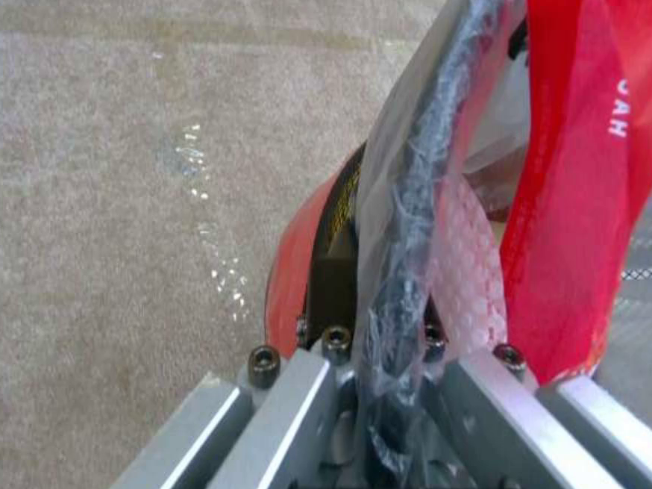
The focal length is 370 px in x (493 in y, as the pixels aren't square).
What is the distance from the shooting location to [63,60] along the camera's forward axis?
51.7cm

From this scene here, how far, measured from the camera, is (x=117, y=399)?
37.9 cm

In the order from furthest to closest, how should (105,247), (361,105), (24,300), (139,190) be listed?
(361,105) → (139,190) → (105,247) → (24,300)

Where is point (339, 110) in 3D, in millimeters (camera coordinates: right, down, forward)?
(27, -195, 711)

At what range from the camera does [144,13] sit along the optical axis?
0.615 m

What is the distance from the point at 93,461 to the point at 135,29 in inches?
19.40

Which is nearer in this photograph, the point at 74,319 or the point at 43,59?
the point at 74,319

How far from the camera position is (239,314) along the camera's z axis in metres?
0.468

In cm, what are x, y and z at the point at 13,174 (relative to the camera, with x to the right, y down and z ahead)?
(-37.0, -6.2, 42.9)

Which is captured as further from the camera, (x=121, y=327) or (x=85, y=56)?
(x=85, y=56)

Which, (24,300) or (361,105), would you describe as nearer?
(24,300)

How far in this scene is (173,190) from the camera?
50.3 centimetres

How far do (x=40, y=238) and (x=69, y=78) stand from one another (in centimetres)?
19.9

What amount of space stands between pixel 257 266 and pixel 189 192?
0.124 metres

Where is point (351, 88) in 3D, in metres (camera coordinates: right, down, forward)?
(0.055, -0.242, 0.754)

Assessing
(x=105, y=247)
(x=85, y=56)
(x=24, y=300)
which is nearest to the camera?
(x=24, y=300)

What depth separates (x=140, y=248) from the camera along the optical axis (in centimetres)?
45.2

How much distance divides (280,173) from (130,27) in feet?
0.993

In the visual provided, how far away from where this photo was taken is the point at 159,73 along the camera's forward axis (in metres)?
0.574

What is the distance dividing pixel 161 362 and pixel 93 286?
103mm

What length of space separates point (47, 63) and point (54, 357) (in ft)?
1.075

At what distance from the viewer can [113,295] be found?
41.8cm

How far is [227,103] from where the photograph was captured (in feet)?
1.984
